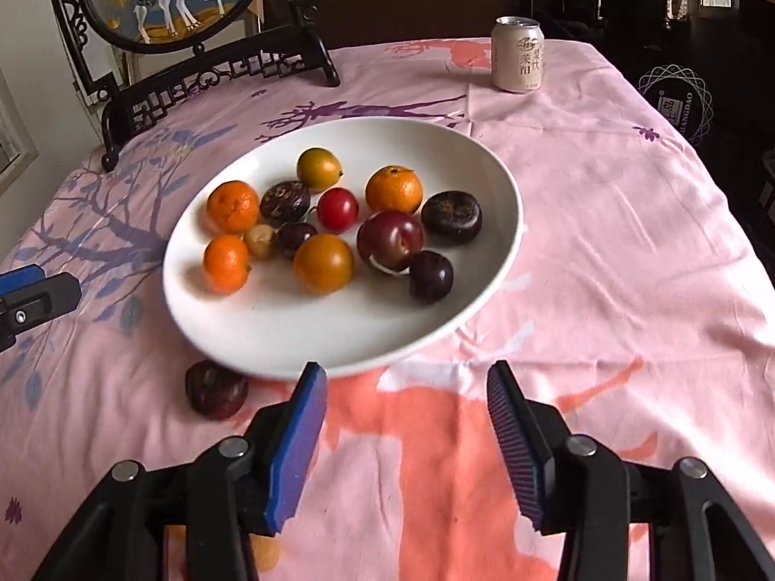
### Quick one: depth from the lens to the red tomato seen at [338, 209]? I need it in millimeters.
268

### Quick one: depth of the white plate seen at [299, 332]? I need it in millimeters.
230

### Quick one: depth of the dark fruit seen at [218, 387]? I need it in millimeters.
196

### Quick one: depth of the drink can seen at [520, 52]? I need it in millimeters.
398

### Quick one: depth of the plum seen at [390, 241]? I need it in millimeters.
230

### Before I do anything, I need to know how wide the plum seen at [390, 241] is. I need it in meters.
0.036

